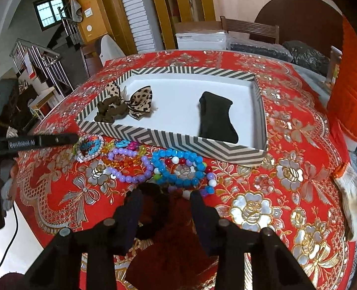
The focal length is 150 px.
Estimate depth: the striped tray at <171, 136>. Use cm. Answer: About 18.4 centimetres from the camera.
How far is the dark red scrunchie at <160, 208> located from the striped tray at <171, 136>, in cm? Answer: Roughly 8.6 centimetres.
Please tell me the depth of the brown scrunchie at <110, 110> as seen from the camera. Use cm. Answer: Maybe 25.5 centimetres.
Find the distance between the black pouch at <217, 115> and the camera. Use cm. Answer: Approximately 19.1 centimetres.
